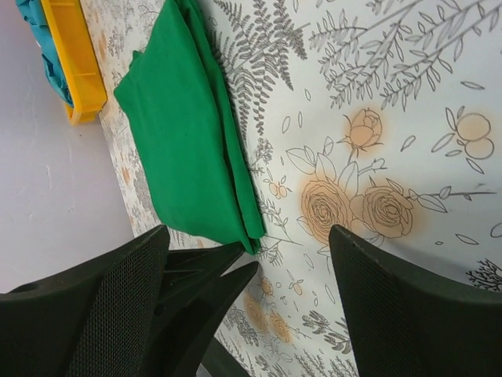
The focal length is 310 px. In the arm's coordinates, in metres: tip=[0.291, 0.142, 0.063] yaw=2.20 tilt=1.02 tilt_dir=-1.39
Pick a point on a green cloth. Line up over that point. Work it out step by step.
Green cloth: pixel (171, 94)
Going straight down, the gripper lands at: (327, 200)
Gap right in the picture ≈ -0.156 m
Gap up in the picture ≈ 0.037 m
Picture right, in the arm's axes = (cos(yaw), sin(yaw)) = (cos(2.20), sin(2.20)) = (-0.589, 0.808)
Picture up, in the arm's axes = (-sin(yaw), cos(yaw)) = (-0.808, -0.589)
Move = gap right × picture right + gap up × picture up = -0.156 × (-0.589, 0.808) + 0.037 × (-0.808, -0.589) = (0.062, -0.148) m
New position = tip + move = (0.291, 0.142) + (0.062, -0.148) = (0.353, -0.006) m
Length of the move = √(0.062² + (-0.148)²) = 0.160 m
Lined up before the move (within 0.02 m)? 0.160 ≥ 0.02, so no
